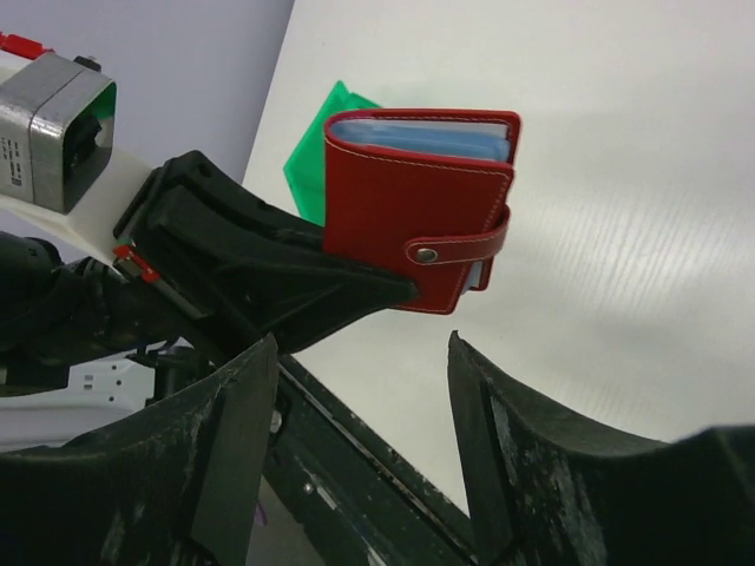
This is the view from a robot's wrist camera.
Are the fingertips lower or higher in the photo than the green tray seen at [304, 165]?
lower
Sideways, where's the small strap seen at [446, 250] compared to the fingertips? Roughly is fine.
right 36 millimeters
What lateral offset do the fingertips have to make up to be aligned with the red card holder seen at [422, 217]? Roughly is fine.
right 25 millimeters
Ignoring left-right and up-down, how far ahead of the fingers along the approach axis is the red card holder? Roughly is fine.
69 millimeters
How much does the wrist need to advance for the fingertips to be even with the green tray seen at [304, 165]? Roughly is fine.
344 millimeters
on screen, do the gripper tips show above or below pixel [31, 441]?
above
